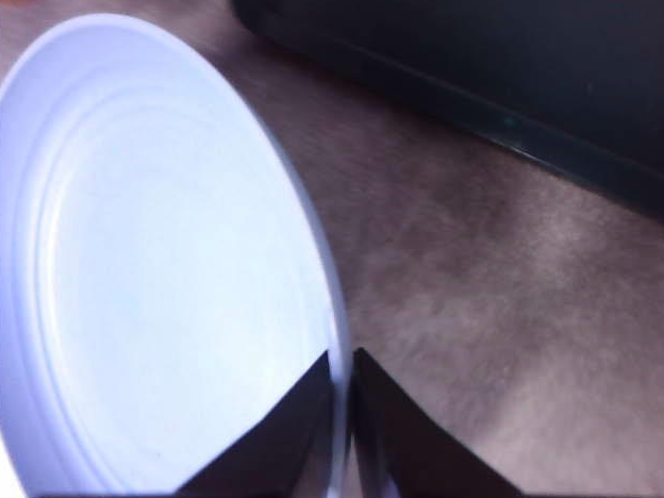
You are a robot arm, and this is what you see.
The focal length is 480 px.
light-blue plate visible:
YES
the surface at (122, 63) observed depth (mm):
157
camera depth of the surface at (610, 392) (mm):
142
